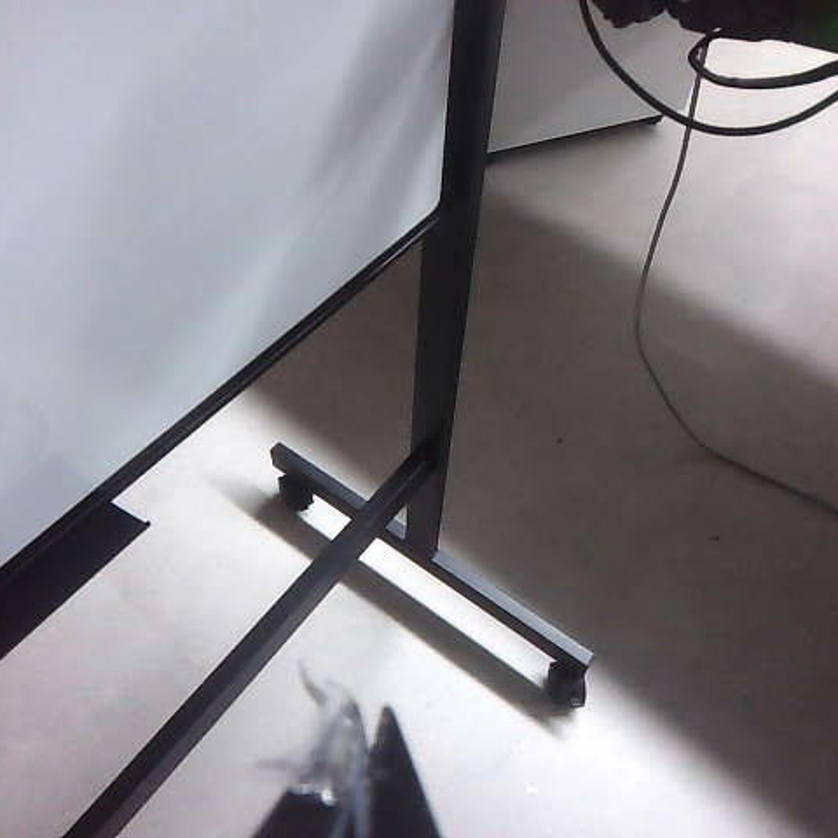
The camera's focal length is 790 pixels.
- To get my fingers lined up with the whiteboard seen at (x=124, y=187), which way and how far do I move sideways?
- Left by 12.6 cm.
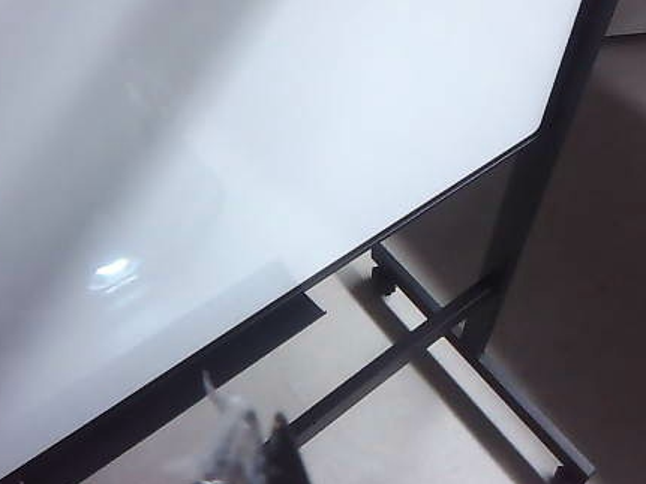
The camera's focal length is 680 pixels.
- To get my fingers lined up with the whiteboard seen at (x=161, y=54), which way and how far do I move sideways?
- Left by 7.8 cm.
